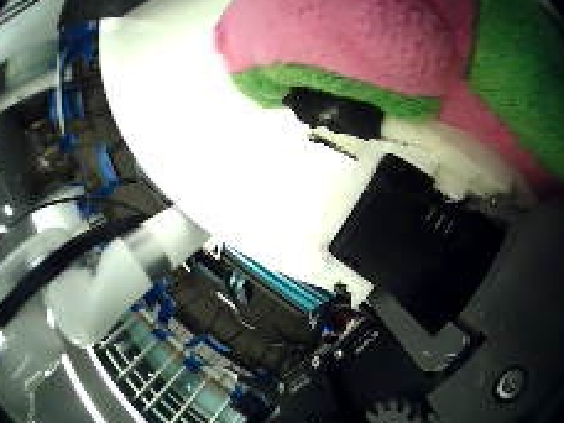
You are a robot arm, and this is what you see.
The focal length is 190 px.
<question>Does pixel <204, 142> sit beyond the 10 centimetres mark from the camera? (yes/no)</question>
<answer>Yes</answer>
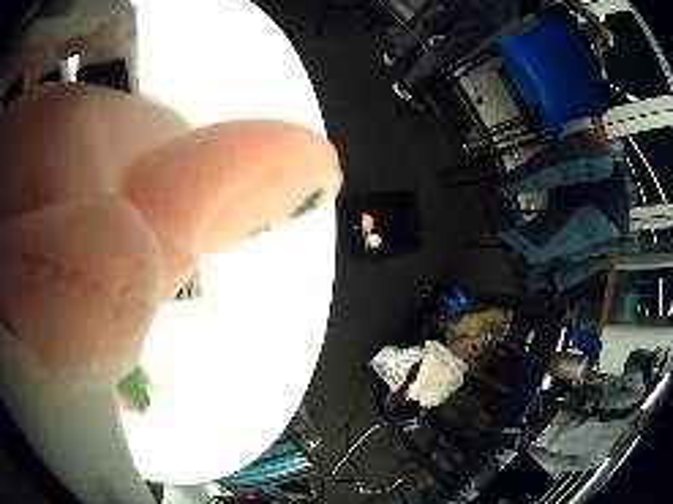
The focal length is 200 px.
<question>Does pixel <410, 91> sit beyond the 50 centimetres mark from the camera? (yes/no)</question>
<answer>Yes</answer>
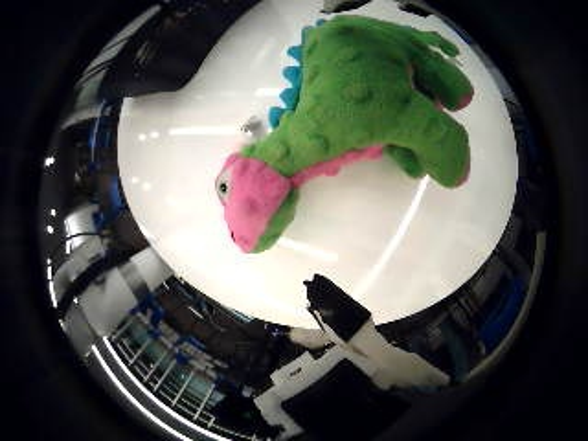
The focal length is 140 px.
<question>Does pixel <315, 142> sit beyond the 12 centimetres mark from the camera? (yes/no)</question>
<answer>No</answer>
